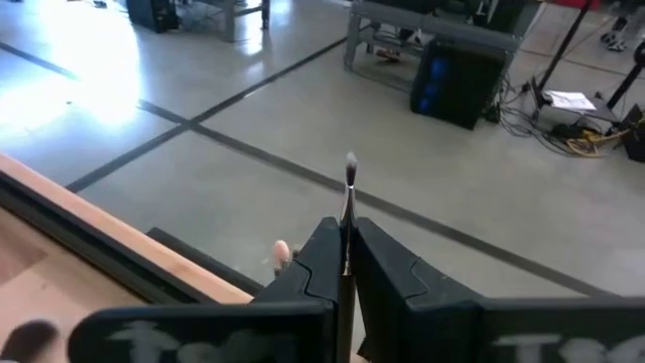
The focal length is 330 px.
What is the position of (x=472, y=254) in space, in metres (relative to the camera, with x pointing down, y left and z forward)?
(0.323, -0.645, 1.392)

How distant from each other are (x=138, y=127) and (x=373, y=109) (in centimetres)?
146.7

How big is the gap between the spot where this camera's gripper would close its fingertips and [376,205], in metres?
1.476

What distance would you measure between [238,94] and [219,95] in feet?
0.415

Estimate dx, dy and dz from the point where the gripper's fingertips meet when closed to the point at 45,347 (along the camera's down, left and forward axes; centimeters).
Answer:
(8.5, 17.9, 9.1)

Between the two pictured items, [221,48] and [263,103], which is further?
[221,48]

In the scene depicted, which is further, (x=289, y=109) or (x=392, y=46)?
(x=392, y=46)

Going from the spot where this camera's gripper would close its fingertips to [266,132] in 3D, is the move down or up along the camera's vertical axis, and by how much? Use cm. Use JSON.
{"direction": "up", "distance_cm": 28.7}

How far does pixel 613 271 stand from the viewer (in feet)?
4.604

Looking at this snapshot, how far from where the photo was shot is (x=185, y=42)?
281.6 centimetres

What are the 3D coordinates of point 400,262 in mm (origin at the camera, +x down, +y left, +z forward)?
(19, -18, 74)

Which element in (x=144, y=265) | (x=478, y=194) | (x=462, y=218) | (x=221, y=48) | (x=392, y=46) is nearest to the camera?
(x=144, y=265)

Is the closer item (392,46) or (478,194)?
(478,194)

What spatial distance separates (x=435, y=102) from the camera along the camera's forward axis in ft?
7.339

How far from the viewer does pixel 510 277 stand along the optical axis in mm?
1321

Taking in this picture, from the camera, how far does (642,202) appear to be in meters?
1.805

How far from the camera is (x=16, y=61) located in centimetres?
223.6

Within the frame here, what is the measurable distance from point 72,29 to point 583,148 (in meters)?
4.066

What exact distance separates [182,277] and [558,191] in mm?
2118

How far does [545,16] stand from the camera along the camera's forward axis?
4.291m

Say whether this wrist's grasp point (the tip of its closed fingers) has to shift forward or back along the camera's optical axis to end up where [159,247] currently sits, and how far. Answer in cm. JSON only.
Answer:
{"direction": "forward", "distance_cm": 15.2}

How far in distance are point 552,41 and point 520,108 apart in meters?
1.835

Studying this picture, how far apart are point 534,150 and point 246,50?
234.4cm

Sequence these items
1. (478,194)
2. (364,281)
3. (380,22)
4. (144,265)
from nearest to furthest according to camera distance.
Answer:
1. (364,281)
2. (144,265)
3. (478,194)
4. (380,22)

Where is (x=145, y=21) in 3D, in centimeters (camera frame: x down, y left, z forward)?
(-140.2, 156.5, 290.6)

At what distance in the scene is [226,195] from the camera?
4.912 ft

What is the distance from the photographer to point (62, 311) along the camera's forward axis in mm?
219
